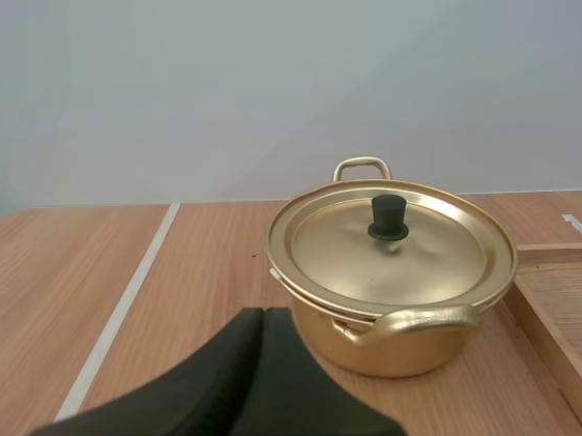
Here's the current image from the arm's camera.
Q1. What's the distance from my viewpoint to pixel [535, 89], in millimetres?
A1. Pixel [535, 89] sits about 416 millimetres away.

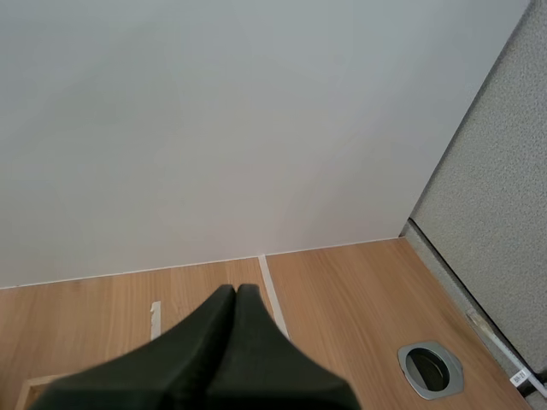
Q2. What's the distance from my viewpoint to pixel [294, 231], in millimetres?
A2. Pixel [294, 231] sits about 519 millimetres away.

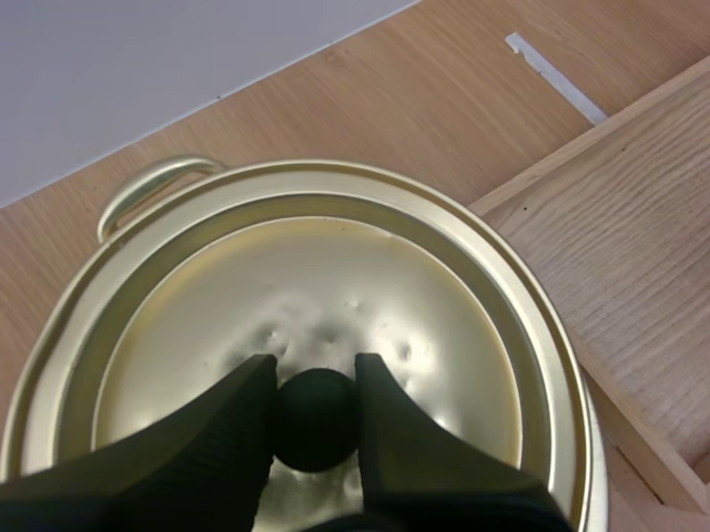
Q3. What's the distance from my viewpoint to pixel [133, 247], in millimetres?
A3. Pixel [133, 247] sits about 139 millimetres away.

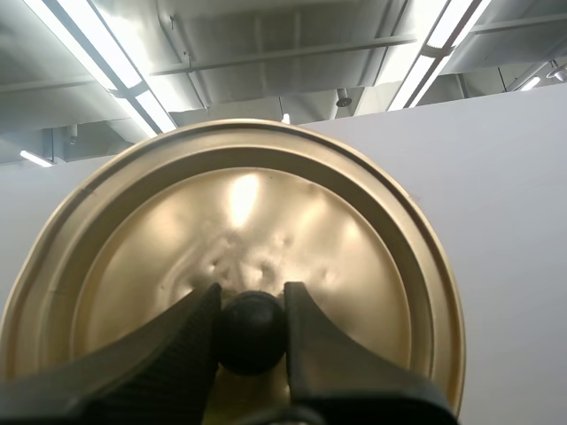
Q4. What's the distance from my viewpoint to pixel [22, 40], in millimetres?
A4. Pixel [22, 40] sits about 1093 millimetres away.

